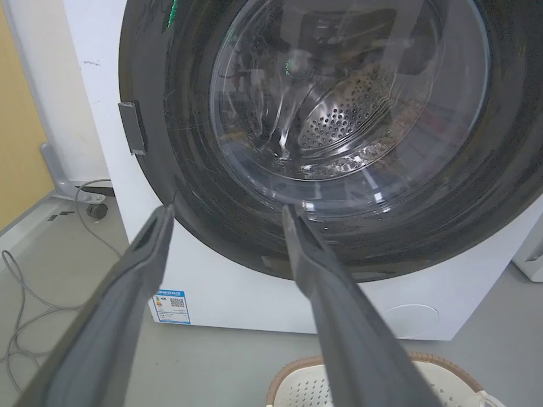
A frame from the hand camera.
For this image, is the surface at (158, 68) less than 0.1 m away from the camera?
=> No
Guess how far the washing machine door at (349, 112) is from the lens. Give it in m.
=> It's roughly 0.381 m from the lens.
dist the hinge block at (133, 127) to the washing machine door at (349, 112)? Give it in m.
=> roughly 0.275 m
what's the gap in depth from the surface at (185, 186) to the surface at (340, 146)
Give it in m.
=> 0.058 m more distance.
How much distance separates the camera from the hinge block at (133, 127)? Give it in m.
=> Maybe 0.291 m.
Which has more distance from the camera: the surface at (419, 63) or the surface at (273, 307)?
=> The surface at (273, 307) is deeper.
